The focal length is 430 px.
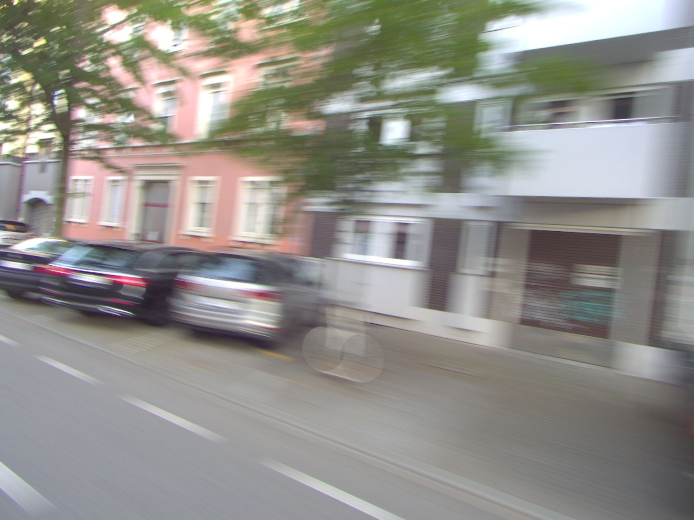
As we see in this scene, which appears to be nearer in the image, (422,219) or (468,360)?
(468,360)

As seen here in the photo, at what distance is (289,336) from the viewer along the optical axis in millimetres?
8596

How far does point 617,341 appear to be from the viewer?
27.9 ft

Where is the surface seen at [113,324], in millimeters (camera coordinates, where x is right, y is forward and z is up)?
(-4204, 7787, -1123)

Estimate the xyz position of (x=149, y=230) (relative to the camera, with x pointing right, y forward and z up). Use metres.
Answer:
(-8.04, 17.67, 1.16)

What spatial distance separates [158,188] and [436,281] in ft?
44.1

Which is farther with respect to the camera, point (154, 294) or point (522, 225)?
point (522, 225)

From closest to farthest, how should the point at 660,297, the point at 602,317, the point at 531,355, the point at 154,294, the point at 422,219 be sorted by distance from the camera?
1. the point at 154,294
2. the point at 660,297
3. the point at 602,317
4. the point at 531,355
5. the point at 422,219

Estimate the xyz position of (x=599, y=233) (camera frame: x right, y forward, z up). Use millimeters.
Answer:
(5260, 8820, 536)

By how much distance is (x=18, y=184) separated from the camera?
2509 cm

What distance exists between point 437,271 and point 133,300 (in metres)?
6.72

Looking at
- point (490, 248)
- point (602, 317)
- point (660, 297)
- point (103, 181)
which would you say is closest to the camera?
point (660, 297)

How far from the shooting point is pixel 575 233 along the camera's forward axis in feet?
29.7

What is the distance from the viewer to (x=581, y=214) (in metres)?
8.95

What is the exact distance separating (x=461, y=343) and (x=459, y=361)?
7.61 ft

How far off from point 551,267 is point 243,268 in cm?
657

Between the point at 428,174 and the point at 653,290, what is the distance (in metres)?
5.50

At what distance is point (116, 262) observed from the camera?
23.6ft

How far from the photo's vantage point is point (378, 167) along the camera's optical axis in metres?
5.73

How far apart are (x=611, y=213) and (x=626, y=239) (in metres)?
0.59

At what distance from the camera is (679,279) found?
26.1ft

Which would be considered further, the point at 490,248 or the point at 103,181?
the point at 103,181

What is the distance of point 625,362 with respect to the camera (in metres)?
8.36
